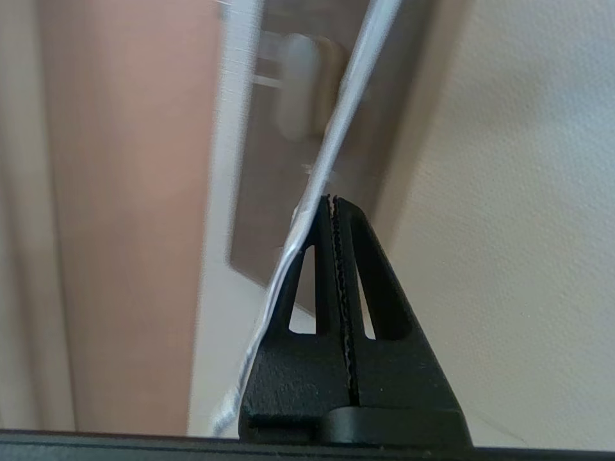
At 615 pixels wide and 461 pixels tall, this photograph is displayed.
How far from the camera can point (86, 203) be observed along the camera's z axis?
0.451m

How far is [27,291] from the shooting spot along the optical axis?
50.4 cm

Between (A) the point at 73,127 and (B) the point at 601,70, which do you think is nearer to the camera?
(B) the point at 601,70

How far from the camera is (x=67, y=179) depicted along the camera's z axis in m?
0.463

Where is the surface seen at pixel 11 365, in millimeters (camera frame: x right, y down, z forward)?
(-374, 170, 501)

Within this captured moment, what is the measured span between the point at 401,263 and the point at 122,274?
14.34 inches

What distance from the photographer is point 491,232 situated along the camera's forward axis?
0.482ft

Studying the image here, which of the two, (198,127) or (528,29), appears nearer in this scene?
(528,29)

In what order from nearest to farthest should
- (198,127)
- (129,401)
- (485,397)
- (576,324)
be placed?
1. (576,324)
2. (485,397)
3. (198,127)
4. (129,401)

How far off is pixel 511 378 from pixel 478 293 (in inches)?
1.39

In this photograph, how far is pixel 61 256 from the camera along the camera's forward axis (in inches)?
21.62

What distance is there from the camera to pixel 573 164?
5.00 inches

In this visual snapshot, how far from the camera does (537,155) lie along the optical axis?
0.432ft

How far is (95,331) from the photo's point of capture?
535mm

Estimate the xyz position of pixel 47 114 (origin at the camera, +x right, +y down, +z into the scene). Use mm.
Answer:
(-297, -132, 455)

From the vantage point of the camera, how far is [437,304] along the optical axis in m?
0.168

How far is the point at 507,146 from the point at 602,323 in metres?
0.065

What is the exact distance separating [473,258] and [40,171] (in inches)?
20.11

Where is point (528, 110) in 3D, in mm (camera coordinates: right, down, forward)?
(68, -37, 129)

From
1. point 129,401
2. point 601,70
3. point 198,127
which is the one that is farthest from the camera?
point 129,401

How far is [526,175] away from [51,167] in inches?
20.61

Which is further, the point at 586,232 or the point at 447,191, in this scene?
the point at 447,191

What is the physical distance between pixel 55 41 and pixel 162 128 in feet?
0.602
